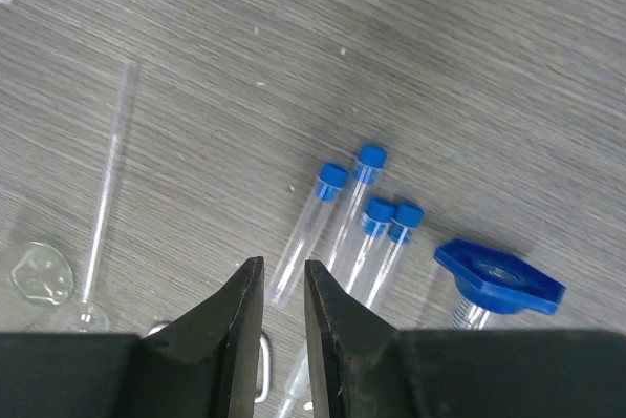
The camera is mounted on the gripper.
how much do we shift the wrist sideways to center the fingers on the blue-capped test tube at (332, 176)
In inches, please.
Right: 0.9 in.
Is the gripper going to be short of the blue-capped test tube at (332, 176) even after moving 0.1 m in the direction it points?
No.
